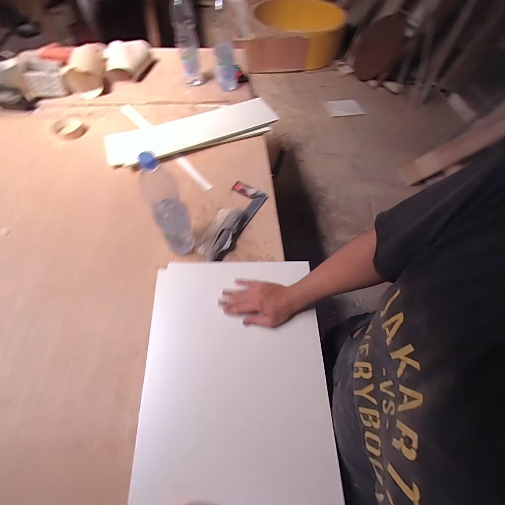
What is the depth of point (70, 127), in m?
0.97
